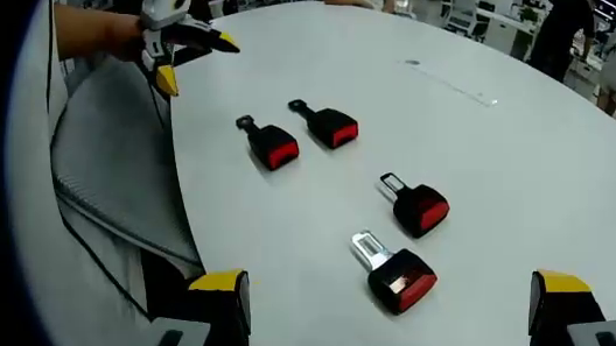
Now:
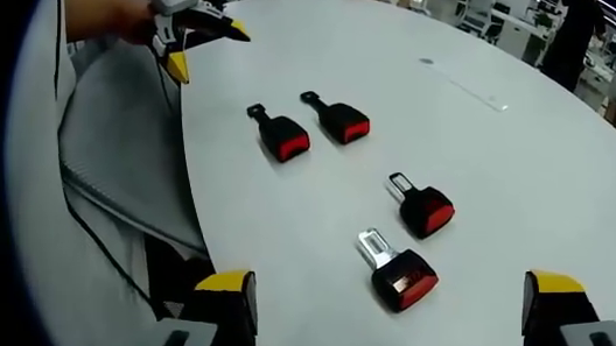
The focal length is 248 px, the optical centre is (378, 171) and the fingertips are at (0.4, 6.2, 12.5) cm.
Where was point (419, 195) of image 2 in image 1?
[411, 193]
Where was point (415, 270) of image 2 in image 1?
[412, 270]
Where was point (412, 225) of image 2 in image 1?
[406, 224]
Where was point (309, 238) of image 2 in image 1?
[303, 243]
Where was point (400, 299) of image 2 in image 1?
[398, 301]
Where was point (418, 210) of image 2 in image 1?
[411, 208]
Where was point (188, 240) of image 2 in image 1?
[184, 254]
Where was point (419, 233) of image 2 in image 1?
[414, 232]
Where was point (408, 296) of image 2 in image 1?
[407, 297]
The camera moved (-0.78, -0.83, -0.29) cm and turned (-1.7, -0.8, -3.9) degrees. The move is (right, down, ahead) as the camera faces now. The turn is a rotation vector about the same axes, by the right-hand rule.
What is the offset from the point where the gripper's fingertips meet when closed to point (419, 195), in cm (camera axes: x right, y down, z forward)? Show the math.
Match in image 1: (411, 193)
Lens distortion: small
With the camera's turn undone = (411, 193) rotated by (1.7, 0.8, 3.9) degrees = (413, 188)
Disparity in y = 188 - 195 = -7 px, too small to triangulate
Estimated depth ~ 29.2 cm
Right of the camera = (x - centre x) * depth / focal length = (419 - 378) * 29.2 / 248 = 4.8 cm
Down from the camera = (y - centre y) * depth / focal length = (195 - 171) * 29.2 / 248 = 2.8 cm
From the fingertips = (right, down, depth) - fingertips = (4.8, 2.8, 29.2) - (0.4, 6.2, 12.5) = (4.4, -3.4, 16.7) cm
Between the fingers? no
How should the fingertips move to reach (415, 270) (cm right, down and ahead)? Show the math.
Match in image 1: (412, 270)
Lens distortion: small
With the camera's turn undone = (412, 270) rotated by (1.7, 0.8, 3.9) degrees = (409, 264)
Disparity in x = 409 - 415 = -6 px, too small to triangulate
Estimated depth ~ 22.3 cm
Right of the camera ~ 3.6 cm
Down from the camera ~ 9.6 cm
From the fingertips = (right, down, depth) - fingertips = (3.6, 9.6, 22.3) - (0.4, 6.2, 12.5) = (3.2, 3.4, 9.8) cm
Between the fingers? no
